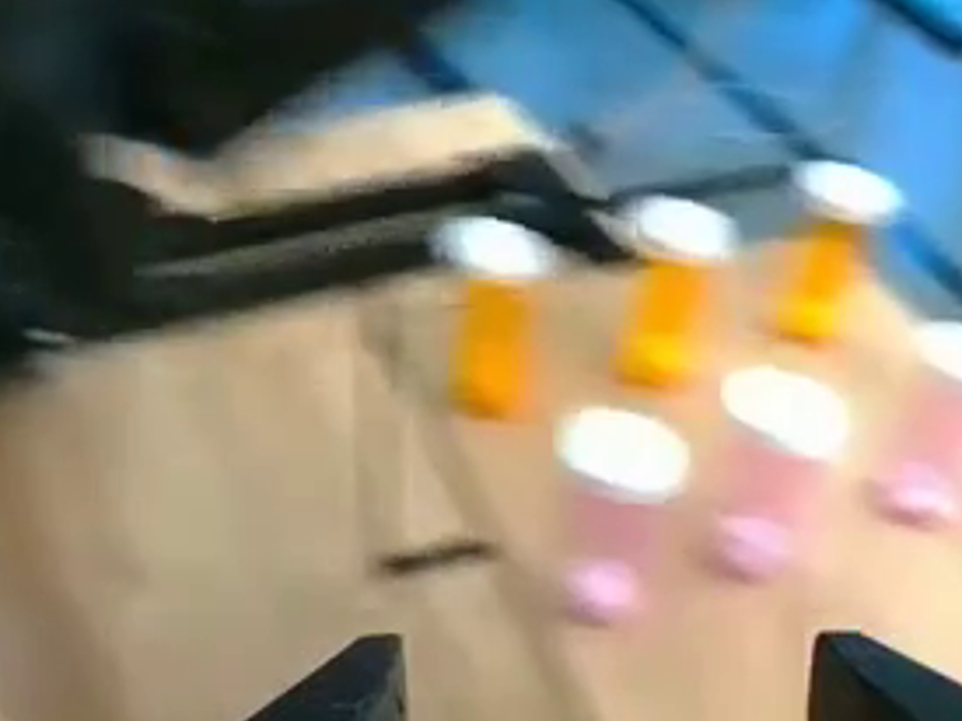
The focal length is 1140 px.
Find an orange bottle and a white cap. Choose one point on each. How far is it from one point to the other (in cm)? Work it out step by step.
Orange bottle: at (851, 201), depth ~ 37.9 cm
White cap: at (624, 449), depth ~ 28.9 cm
Gap in the image plane ~ 12.0 cm
Depth gap = 37.9 - 28.9 = 9.0 cm
Straight-line distance = sqrt(gap in the image plane**2 + depth gap**2) = sqrt(12.0**2 + 9.0**2) = 15.0 cm
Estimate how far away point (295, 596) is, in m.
0.51
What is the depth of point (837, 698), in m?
0.10
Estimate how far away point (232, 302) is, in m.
0.64
